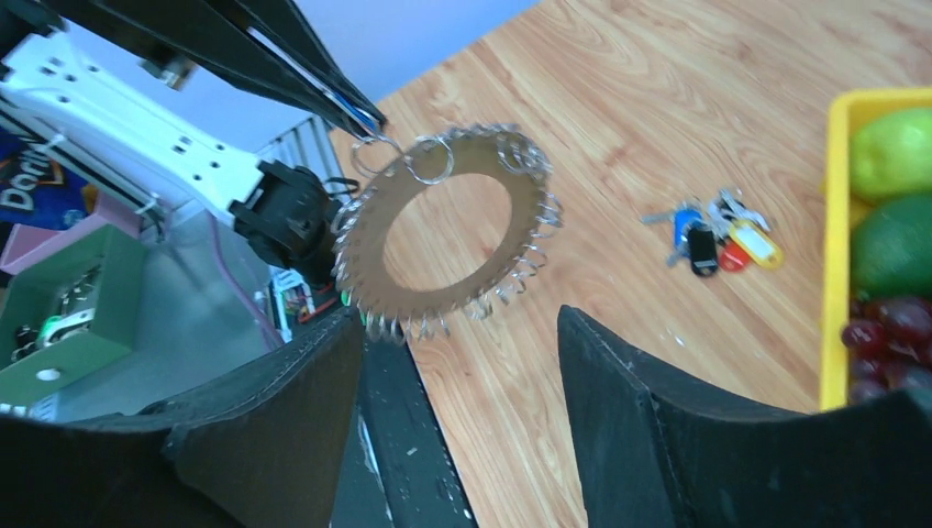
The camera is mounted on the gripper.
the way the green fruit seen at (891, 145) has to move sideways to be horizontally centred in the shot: left.
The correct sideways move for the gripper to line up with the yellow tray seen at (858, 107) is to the right.
